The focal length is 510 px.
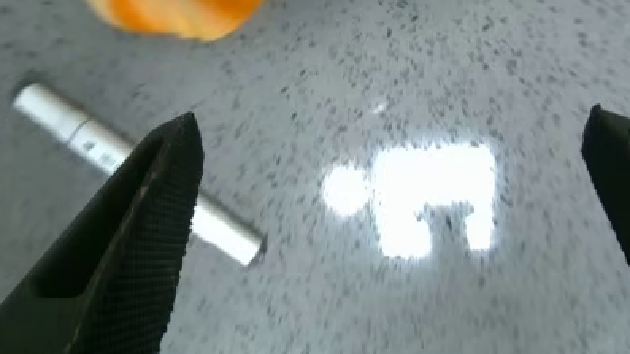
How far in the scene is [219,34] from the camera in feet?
0.750

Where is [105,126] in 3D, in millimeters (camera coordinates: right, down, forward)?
(-109, -27, 276)

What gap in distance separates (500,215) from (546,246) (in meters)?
0.034

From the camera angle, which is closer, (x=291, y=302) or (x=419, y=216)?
(x=419, y=216)

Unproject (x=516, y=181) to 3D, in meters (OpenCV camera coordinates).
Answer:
(0.110, 0.003, 0.272)

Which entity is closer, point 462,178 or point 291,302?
point 462,178

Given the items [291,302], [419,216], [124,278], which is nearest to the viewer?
[124,278]

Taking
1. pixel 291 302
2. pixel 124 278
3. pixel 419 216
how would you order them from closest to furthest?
pixel 124 278, pixel 419 216, pixel 291 302

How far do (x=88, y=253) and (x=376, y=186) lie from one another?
206mm

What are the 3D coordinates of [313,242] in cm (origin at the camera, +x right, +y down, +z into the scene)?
(0.0, 3.6, 29.2)

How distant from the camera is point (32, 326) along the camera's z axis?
72 mm

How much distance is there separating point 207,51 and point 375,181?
0.110 meters

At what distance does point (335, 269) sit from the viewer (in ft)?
0.973

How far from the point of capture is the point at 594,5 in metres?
0.239

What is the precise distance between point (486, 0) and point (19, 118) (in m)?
0.248

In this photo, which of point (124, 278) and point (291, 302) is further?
point (291, 302)

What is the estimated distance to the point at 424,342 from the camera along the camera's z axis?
310 mm

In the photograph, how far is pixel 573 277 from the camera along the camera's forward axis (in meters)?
0.289

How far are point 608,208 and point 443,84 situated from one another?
159mm

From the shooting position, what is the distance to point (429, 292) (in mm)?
298

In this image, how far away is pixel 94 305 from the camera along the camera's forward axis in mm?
75

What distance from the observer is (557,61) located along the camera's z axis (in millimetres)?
249

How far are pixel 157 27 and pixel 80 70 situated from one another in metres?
0.064
